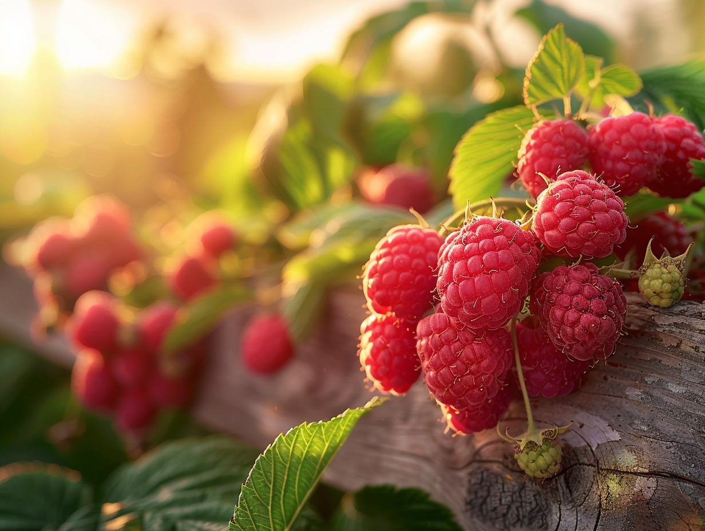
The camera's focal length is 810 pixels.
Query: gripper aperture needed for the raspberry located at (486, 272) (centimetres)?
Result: 2.2 cm
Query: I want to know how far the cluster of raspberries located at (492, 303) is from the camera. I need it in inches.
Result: 6.3 in
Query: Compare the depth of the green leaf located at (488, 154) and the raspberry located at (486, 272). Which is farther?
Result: the green leaf
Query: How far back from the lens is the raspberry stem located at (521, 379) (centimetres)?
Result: 17.3 cm
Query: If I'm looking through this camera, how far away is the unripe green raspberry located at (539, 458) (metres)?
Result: 0.174 m
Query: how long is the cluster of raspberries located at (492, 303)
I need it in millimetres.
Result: 61 mm
